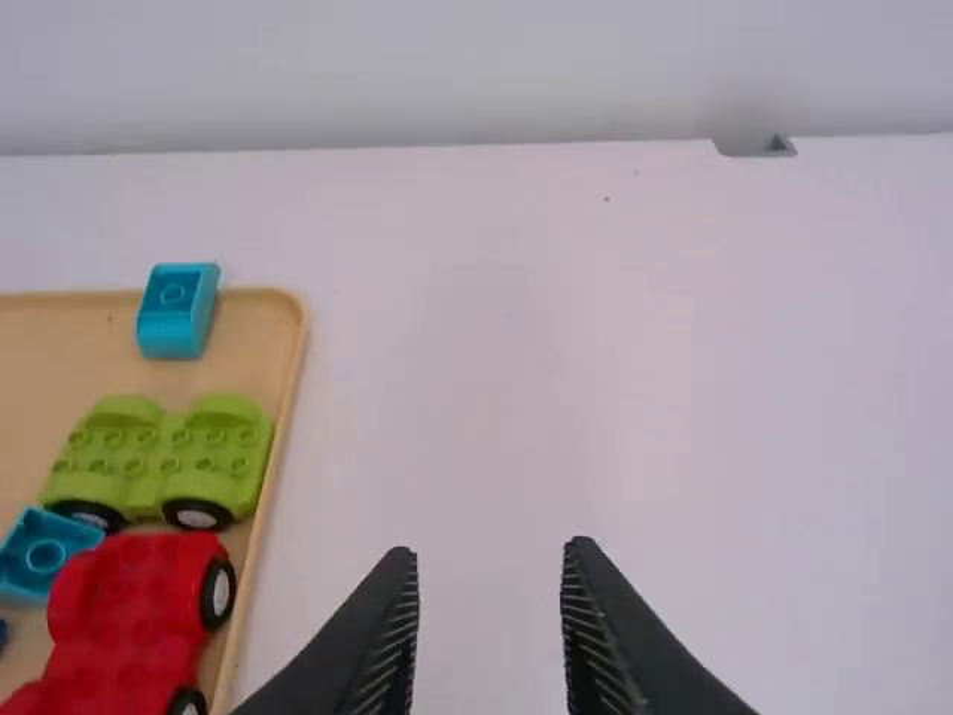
Which direction must the blue block at 177,309 be moved, horizontally, to be centred in the photograph? Answer in JSON.
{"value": "right"}
If the smaller blue brick at 45,551 marks the destination, how far should the blue block at 177,309 travel left/right, up/down and forward/back as the camera sees it? [cm] Use signs: + is right and down and forward. Answer in JSON.
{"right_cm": -0.7, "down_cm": 10.8, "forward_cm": -8.9}
